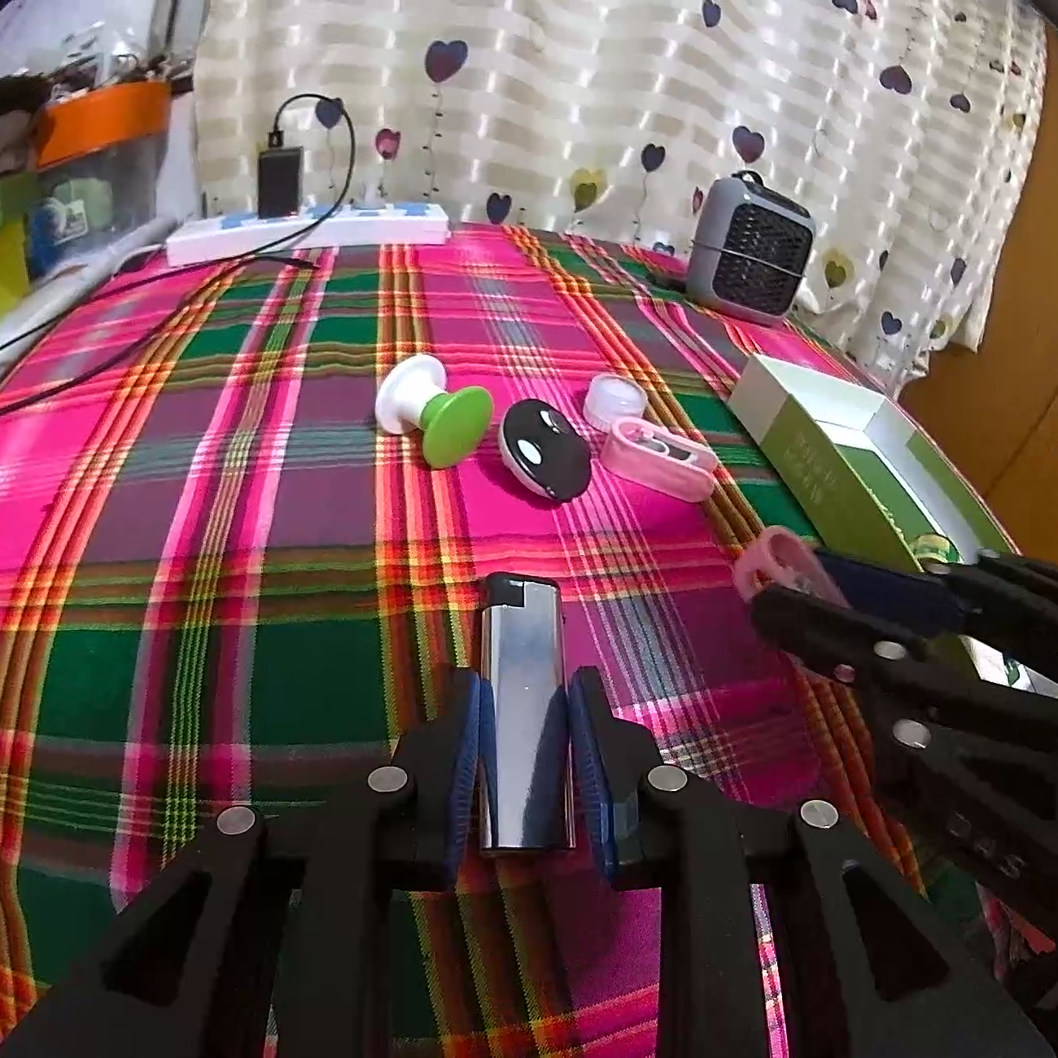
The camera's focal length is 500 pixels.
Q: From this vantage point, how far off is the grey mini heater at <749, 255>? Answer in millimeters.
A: The depth is 350 millimeters.
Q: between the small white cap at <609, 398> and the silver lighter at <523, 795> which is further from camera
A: Probably the small white cap.
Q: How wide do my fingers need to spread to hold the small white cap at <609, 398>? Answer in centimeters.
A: It's about 2.6 centimeters across.
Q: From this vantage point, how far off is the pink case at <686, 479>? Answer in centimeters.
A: The depth is 19.2 centimeters.
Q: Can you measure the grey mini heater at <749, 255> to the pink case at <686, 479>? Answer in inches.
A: The distance is about 12.3 inches.
